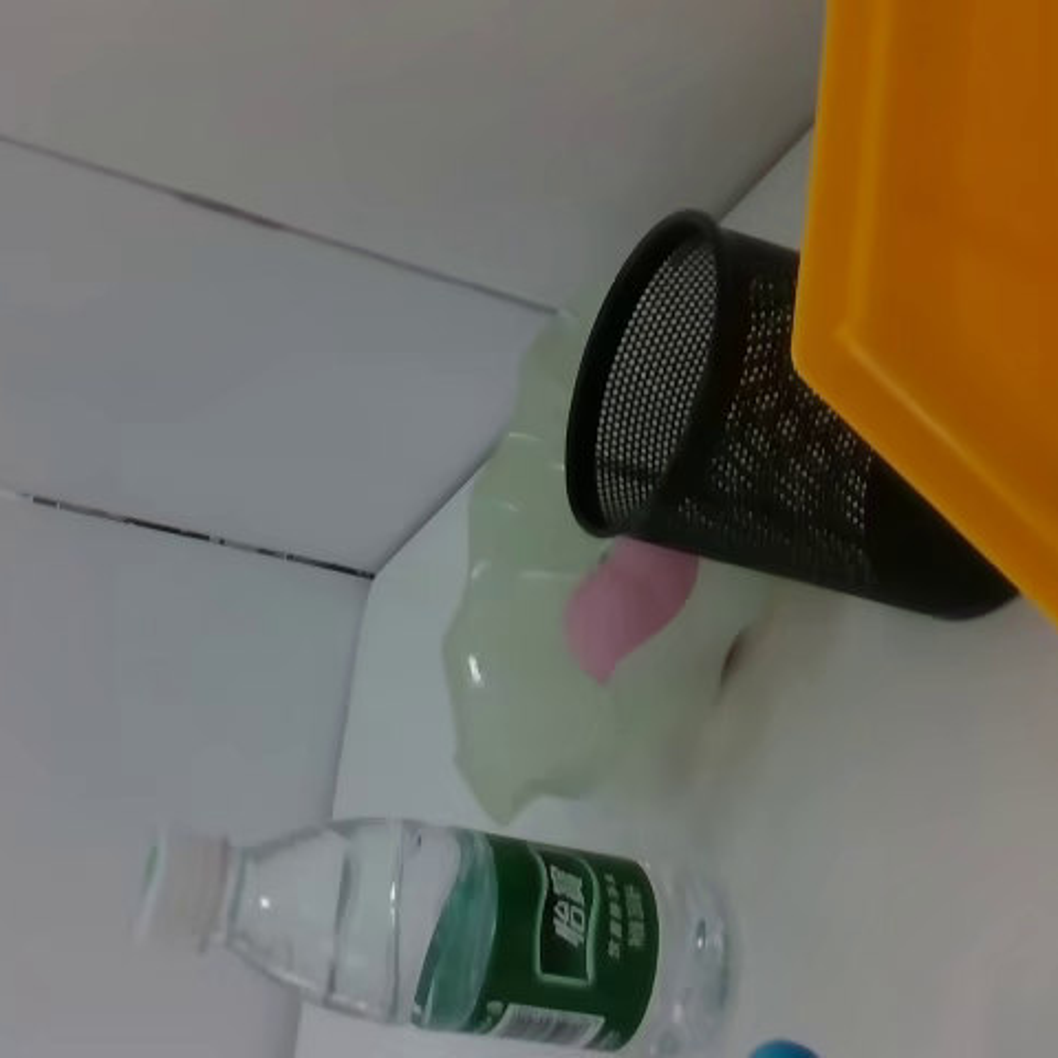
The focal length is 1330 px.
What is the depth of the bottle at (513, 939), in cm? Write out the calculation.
Real span ~ 17.8 cm
Endpoints: (145, 883), (729, 973)
Span in pixels = sqrt((729 - 145)**2 + (973 - 883)**2) = 591 px
Depth = focal length * real span / span in pixels = 1330 * 17.8 / 591 = 40.1 cm
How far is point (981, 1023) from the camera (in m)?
0.312
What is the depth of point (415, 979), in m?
0.387
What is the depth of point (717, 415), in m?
0.293
